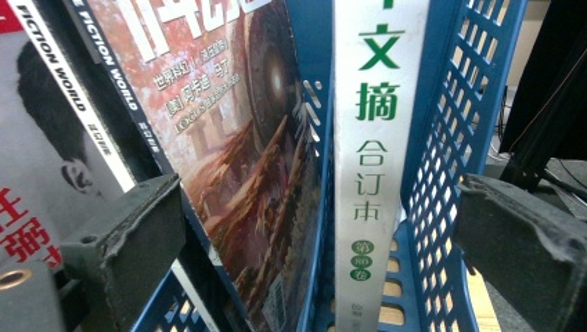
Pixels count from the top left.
In terms of distance to the camera, between the reddish cover at x=236, y=159 and the spot at pixel x=569, y=111 the larger belongs to the spot at pixel x=569, y=111.
From the viewpoint of this photo, the thick white-spined volume at x=371, y=159 is 3 in away.
Out of the spot at pixel x=445, y=96 and the spot at pixel x=533, y=125, the one further from the camera is the spot at pixel x=533, y=125.
As the crow flies, the reddish cover at x=236, y=159 to the thick white-spined volume at x=371, y=159 is 4 in.
Seen from the camera, the spot at pixel x=295, y=53 lies at a depth of 10 in.
Looking through the camera, the spot at pixel x=352, y=97 is about 3 in away.
